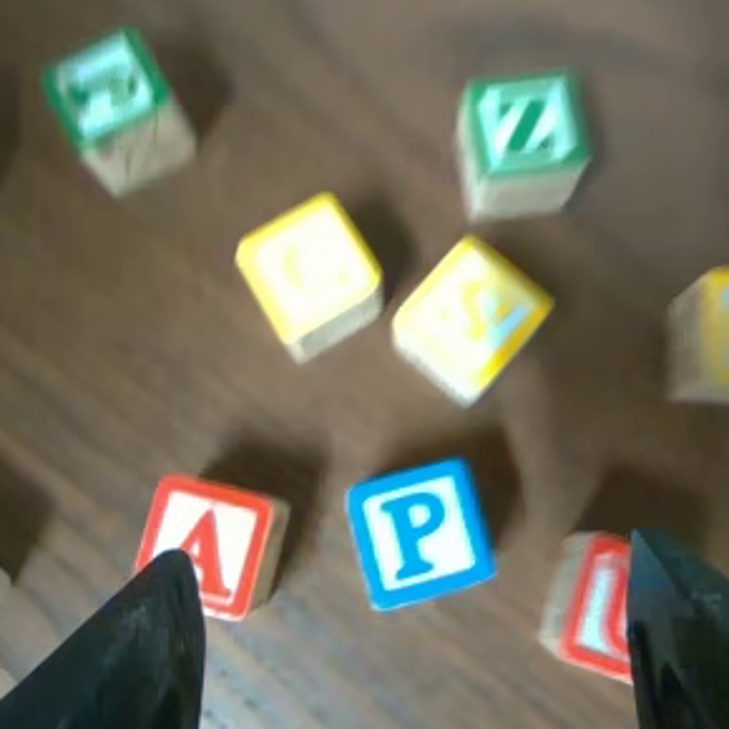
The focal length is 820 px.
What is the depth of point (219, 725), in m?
0.216
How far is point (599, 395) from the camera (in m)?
0.236
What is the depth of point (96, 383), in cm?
24.1
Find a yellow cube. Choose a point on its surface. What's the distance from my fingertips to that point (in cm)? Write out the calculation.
Where the fingertips would meet: pixel (390, 612), depth ≈ 9.5 cm
Yellow cube: pixel (307, 265), depth ≈ 21.7 cm
Ahead = object depth - fingertip depth = 21.7 - 9.5 = 12.2 cm
Right of the fingertips ≈ -2.2 cm
Down from the fingertips ≈ -4.7 cm
Straight-line distance = √(ahead² + right² + down²) = √(12.2² + (-2.2)² + (-4.7)²) = 13.3 cm
